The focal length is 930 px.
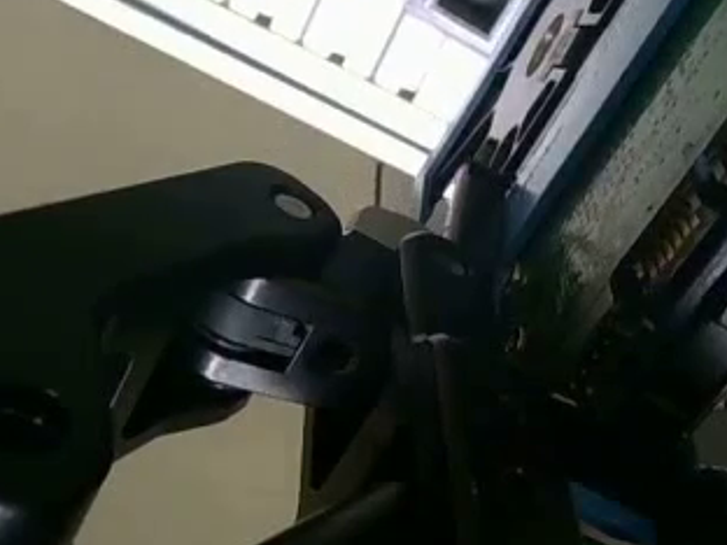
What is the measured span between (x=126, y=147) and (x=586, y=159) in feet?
4.470

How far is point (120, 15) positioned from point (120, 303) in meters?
0.434

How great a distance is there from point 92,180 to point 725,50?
1.435 m

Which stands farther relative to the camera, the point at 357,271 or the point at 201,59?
the point at 201,59

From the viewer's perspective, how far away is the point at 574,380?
109mm

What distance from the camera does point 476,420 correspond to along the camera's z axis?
0.302 feet

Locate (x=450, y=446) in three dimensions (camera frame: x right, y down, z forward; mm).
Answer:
(8, 16, 87)

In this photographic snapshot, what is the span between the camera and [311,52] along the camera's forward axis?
485mm

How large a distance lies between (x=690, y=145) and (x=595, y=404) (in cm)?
3.3

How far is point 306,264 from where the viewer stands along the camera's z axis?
0.377 ft

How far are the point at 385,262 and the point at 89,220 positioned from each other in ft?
0.134

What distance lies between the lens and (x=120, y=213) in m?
0.102

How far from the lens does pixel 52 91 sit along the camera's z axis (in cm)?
139.6

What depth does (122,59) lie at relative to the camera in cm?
135.5

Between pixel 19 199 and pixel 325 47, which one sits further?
pixel 19 199

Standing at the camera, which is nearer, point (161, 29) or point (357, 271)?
point (357, 271)

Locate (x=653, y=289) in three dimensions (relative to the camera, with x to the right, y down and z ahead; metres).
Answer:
(0.033, 0.002, 0.103)

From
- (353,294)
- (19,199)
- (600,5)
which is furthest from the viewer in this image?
(19,199)

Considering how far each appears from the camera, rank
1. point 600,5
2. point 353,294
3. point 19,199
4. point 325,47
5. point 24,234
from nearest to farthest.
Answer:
point 24,234, point 353,294, point 600,5, point 325,47, point 19,199

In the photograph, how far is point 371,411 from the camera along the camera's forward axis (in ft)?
0.382

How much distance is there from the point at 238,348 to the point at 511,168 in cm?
6.0

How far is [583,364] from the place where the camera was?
10.8 centimetres

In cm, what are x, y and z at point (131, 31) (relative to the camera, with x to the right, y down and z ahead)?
(-11.6, -12.3, 49.6)
